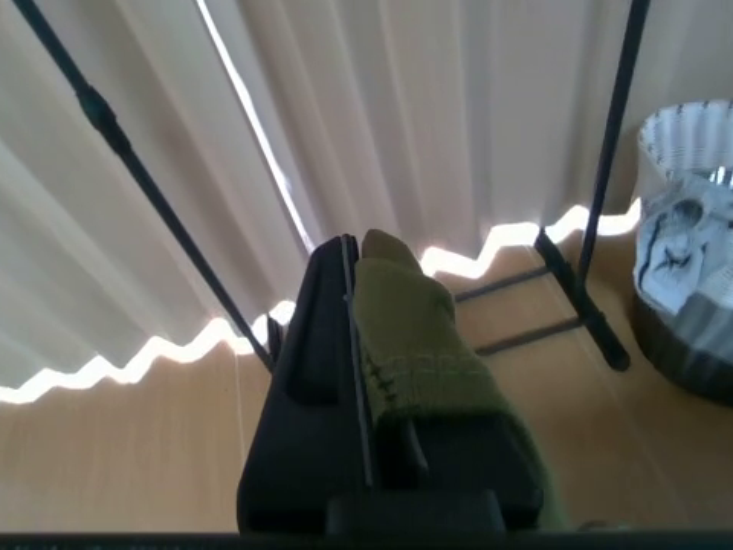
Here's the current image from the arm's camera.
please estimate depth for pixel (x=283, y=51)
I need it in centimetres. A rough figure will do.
83 centimetres
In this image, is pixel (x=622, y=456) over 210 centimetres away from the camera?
No
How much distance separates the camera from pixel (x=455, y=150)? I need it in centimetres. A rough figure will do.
105 centimetres
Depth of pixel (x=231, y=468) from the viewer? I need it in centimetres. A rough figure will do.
117 centimetres
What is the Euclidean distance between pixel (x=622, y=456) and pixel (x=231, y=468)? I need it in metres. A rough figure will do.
0.84 metres
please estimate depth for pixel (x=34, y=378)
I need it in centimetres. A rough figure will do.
136 centimetres
